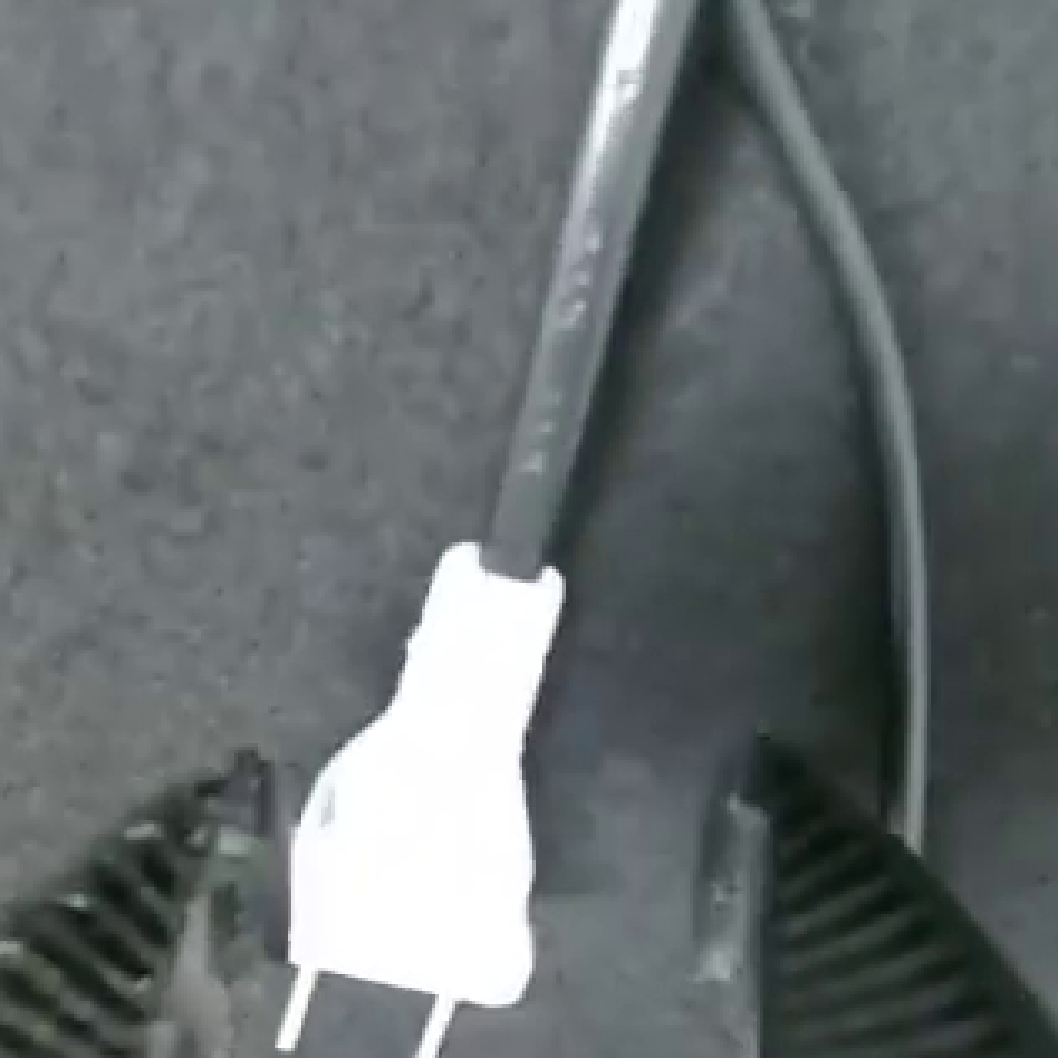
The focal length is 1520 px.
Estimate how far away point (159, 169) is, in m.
0.106
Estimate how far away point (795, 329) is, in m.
0.110
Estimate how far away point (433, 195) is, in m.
0.106
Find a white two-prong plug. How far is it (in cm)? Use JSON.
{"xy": [410, 872], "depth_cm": 12.2}
